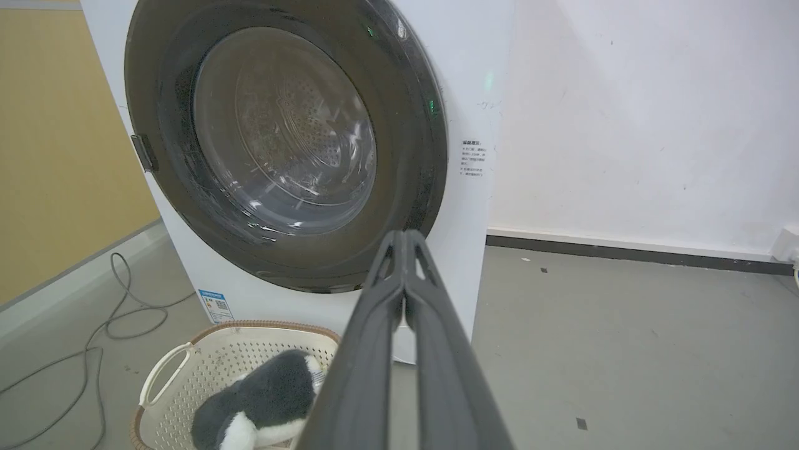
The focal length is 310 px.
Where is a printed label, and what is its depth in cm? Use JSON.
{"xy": [472, 152], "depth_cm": 39.7}
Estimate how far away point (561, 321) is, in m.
0.788
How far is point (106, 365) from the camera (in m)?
0.700
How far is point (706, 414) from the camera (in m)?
0.560
